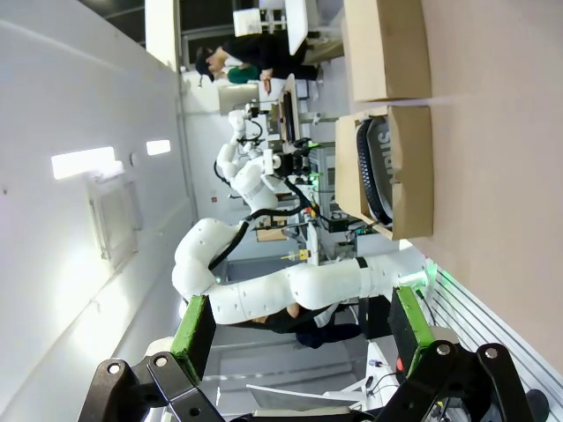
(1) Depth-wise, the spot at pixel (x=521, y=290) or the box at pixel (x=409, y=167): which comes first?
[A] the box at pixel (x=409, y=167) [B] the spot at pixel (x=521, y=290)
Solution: B
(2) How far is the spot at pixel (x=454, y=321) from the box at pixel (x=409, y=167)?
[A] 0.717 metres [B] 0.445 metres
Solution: B
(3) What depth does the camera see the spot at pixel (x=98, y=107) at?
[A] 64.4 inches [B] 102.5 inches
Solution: B
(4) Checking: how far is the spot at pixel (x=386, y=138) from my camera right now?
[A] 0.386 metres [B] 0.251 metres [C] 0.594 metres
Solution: C
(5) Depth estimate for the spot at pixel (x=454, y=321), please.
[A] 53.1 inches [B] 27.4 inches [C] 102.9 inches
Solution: B
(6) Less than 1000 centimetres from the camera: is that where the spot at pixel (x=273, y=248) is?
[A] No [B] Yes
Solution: B
